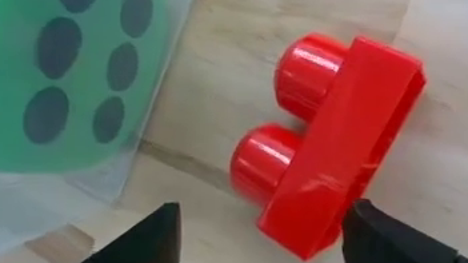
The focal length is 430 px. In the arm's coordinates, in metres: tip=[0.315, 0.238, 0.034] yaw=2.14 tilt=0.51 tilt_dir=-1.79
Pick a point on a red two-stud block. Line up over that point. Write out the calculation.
Red two-stud block: pixel (351, 87)
Spot straight below the gripper: (278, 207)
Offset right in the picture ≈ 0.022 m
Offset up in the picture ≈ 0.034 m
Picture right, in the arm's axes = (cos(yaw), sin(yaw)) = (cos(2.14), sin(2.14)) = (-0.539, 0.842)
Picture up, in the arm's axes = (-sin(yaw), cos(yaw)) = (-0.842, -0.539)
Move = offset right × picture right + offset up × picture up = 0.022 × (-0.539, 0.842) + 0.034 × (-0.842, -0.539) = (-0.040, 0.000) m
Target = tip + move = (0.315, 0.238) + (-0.040, 0.000) = (0.275, 0.238) m
Length of the move = √((-0.040)² + 0.000²) = 0.040 m
Lined up before the move (within 0.02 m)? 0.040 ≥ 0.02, so no
